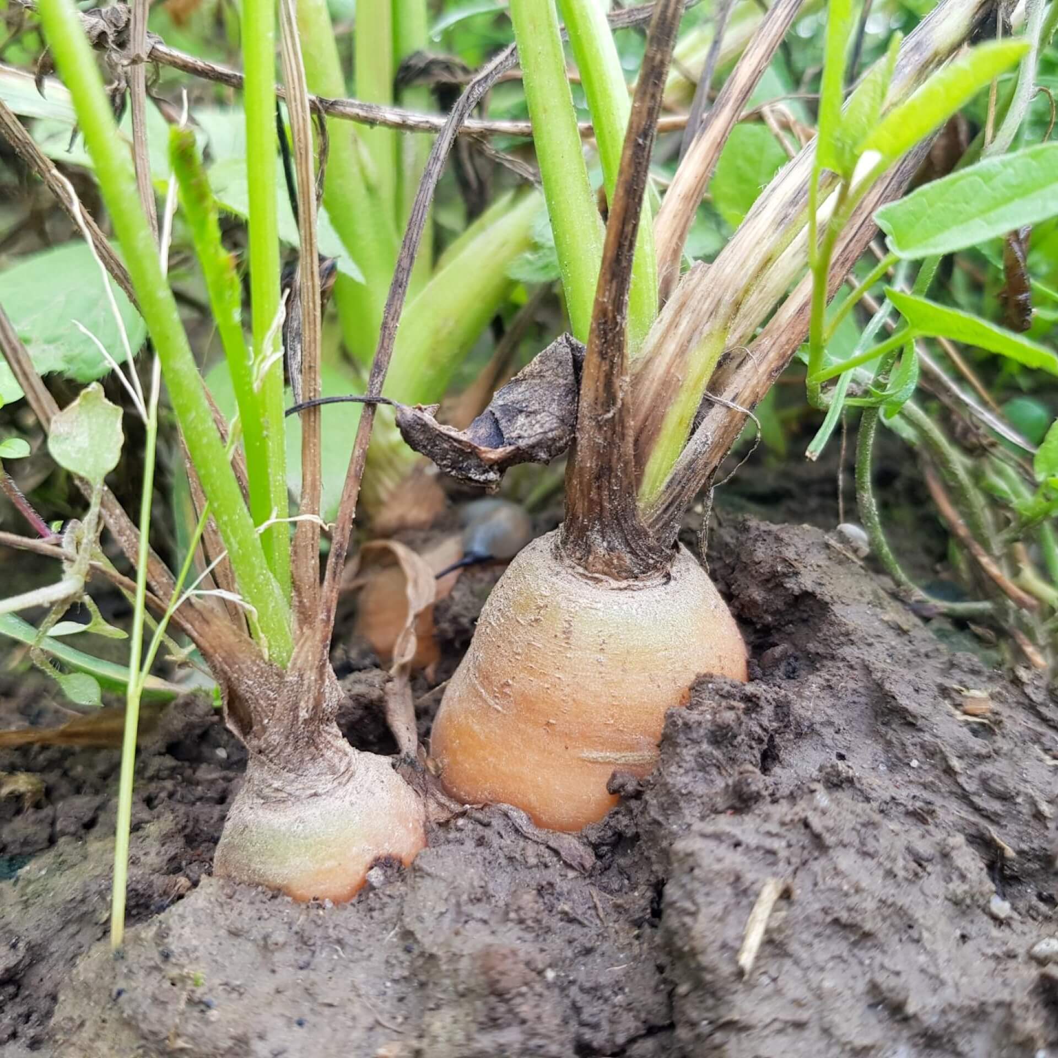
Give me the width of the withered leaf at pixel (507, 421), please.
About 1.2 centimeters
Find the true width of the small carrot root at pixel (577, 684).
About 4.2 centimeters
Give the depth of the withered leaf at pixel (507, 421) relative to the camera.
About 22.8 centimeters
